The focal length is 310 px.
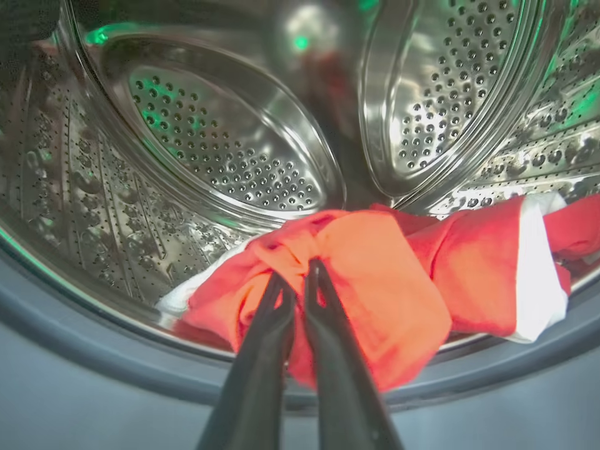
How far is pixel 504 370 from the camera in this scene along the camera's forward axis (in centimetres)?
13.9

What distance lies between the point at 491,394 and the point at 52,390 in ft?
0.681

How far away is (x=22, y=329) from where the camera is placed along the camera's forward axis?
0.141 metres

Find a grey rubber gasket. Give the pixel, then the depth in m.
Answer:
(50, 327), 0.153 m

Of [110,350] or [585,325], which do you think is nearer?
[585,325]

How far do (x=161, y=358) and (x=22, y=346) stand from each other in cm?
6.8

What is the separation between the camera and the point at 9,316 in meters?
0.139

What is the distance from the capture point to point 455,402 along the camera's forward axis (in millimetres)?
144

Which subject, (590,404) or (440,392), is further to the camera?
(440,392)

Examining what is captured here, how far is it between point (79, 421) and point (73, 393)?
0.014m

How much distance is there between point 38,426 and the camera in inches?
4.75

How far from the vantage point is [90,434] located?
0.131 m

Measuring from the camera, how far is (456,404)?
14.3 cm

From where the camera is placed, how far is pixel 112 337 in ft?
0.566

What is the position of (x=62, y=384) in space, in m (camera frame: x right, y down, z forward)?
(-0.115, 0.078, 0.140)

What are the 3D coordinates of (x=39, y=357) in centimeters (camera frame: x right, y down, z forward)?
(-12.7, 6.4, 14.0)

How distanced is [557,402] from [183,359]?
0.189 m

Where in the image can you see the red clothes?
(373,269)
